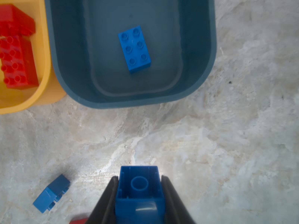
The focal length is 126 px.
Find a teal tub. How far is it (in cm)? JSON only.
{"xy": [197, 58], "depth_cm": 14.7}
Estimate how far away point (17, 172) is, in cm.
20.3
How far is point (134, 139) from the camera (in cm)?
19.5
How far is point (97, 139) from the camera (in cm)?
19.7
